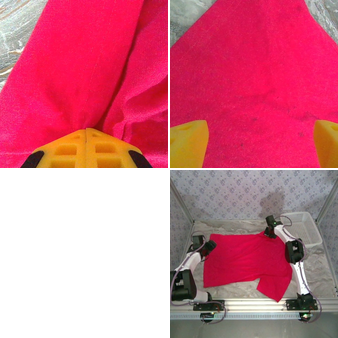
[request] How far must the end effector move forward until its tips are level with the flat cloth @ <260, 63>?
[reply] Roughly 12.4 cm
